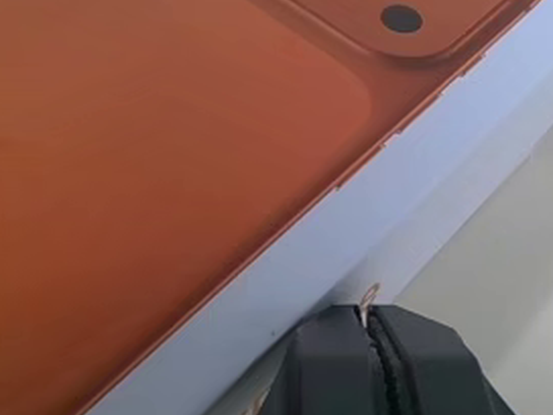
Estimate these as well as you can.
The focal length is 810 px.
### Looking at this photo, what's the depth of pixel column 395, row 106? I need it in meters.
Approx. 0.110 meters.

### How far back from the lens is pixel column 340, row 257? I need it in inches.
Approx. 3.7 inches.

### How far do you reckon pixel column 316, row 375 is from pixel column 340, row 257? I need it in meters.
Approx. 0.022 meters.

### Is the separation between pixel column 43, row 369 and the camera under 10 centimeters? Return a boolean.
True

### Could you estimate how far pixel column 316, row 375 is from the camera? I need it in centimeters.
Approx. 7.5 centimeters.

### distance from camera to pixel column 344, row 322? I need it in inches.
Approx. 3.6 inches.

